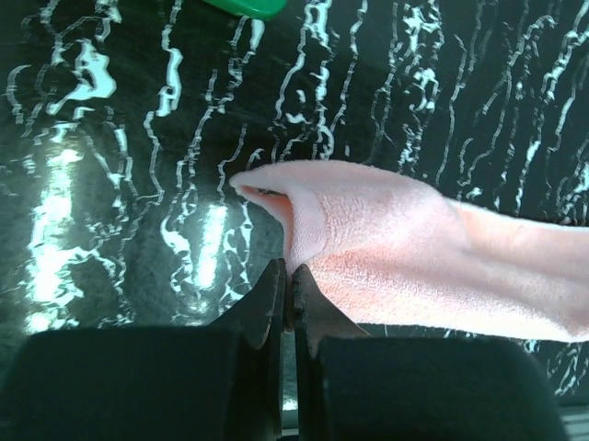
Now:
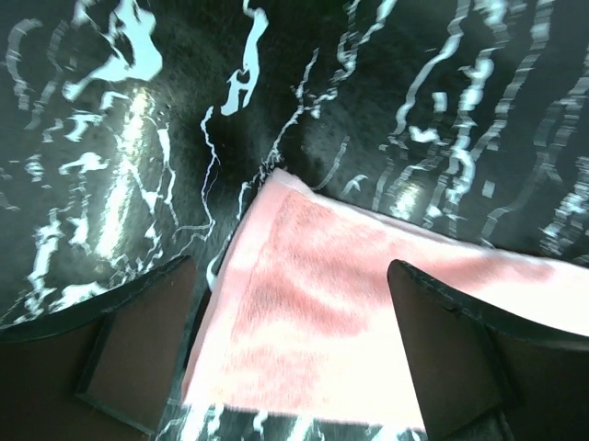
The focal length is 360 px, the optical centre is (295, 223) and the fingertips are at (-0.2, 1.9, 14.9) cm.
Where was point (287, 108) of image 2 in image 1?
[201, 108]
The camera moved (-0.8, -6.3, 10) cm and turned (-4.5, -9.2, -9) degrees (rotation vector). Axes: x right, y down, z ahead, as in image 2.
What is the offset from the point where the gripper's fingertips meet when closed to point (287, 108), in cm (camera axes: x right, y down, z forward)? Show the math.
Same point in image 1: (201, 108)
Lens distortion: small
Corrected for the turn = (201, 108) rotated by (4.5, 9.2, 9) degrees = (280, 70)
Parallax in y = 70 - 108 = -38 px
Pixels from centre = 70 - 223 = -153 px
Depth = (focal length * move down - pixels from centre * move ahead) / parallax = (360 * (-6.3) - (-153) * 10) / (-38) = (-2268 - (-1530)) / (-38) = -738 / (-38) = 19.4 cm
Right of the camera = (x - centre x) * depth / focal length = (287 - 295) * 19.4 / 360 = -0.4 cm
Down from the camera = (y - centre y) * depth / focal length = (108 - 223) * 19.4 / 360 = -6.2 cm
Offset = (right, down, depth) - fingertips = (-0.4, -6.2, 19.4) - (-0.2, 1.9, 14.9) = (-0.2, -8.1, 4.5) cm
Between the fingers? no
